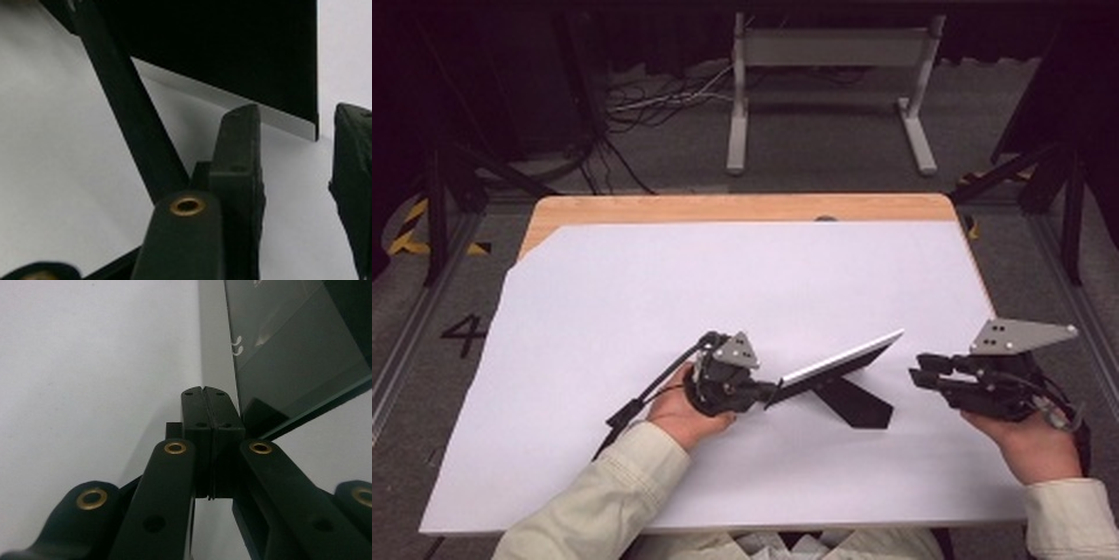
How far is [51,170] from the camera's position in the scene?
0.237 metres

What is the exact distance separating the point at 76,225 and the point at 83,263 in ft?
0.064

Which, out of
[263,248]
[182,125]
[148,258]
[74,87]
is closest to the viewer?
[148,258]

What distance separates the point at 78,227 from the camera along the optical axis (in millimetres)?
218

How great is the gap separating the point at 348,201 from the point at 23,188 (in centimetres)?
18.9

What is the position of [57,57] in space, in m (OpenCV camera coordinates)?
(-0.081, -0.053, 0.280)

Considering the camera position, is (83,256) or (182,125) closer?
(83,256)

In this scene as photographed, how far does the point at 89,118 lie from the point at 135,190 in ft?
0.183

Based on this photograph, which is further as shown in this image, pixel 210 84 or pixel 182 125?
pixel 182 125

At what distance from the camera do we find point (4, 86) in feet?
0.898

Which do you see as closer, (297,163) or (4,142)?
(297,163)

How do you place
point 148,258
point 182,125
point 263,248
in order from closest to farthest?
point 148,258 < point 263,248 < point 182,125

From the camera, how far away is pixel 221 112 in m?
0.237

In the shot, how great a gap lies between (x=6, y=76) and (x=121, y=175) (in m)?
0.108

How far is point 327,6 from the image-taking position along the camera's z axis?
0.268 meters

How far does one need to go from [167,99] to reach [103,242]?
0.086 metres

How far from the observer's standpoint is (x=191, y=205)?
73 millimetres

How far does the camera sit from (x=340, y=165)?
9.2 centimetres

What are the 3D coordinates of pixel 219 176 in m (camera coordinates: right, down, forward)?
(0.006, 0.007, 0.075)

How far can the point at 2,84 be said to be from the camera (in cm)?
27.5

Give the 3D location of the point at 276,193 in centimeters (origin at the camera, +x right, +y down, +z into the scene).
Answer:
(4.7, 2.8, 20.8)

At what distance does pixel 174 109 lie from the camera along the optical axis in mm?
243

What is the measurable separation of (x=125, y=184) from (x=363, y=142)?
16.1cm
